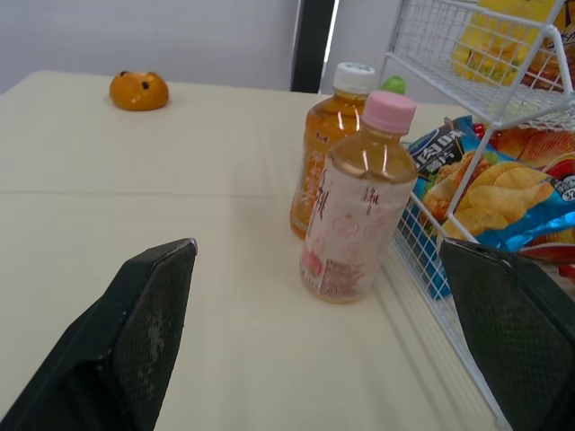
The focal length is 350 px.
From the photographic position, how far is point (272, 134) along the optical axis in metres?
0.530

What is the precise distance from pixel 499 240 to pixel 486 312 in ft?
0.773

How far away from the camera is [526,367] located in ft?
0.222

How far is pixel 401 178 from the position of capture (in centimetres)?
22.0

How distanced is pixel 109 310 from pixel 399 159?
194 millimetres

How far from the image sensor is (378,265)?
0.263m

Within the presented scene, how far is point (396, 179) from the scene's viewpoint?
219 mm

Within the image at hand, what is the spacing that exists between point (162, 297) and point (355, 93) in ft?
0.756

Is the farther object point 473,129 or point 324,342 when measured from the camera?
point 473,129

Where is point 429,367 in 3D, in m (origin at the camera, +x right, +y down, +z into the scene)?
(0.096, 0.104, 0.243)

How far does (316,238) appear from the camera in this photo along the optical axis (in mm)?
259

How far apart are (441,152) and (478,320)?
279 millimetres

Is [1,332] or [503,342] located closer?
[503,342]

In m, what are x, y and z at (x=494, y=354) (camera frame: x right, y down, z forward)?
(0.045, 0.030, 0.077)

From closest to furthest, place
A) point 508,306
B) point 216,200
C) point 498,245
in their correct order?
1. point 508,306
2. point 498,245
3. point 216,200

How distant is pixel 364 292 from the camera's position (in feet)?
0.909

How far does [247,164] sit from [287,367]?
0.274m

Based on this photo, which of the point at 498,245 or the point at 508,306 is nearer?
the point at 508,306

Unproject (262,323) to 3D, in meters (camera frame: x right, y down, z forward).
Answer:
(-0.019, 0.077, 0.254)

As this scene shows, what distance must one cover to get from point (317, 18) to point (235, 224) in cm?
63.5

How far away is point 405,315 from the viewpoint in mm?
279

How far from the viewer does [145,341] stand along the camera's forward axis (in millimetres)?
67

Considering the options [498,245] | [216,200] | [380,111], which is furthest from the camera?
[216,200]
